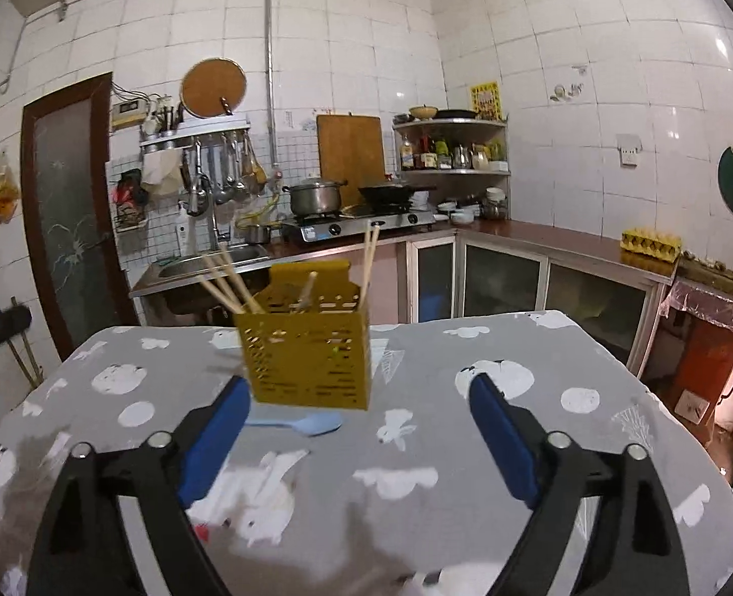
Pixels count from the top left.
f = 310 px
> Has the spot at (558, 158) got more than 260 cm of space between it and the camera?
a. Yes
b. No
b
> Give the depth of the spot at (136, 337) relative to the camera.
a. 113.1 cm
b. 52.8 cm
b
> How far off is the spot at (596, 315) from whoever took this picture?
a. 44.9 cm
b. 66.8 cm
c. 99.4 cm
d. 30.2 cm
c
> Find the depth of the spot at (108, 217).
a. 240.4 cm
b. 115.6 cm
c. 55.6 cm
b
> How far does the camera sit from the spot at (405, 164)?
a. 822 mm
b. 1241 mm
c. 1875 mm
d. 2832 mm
c
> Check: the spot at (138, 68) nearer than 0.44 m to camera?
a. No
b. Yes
a
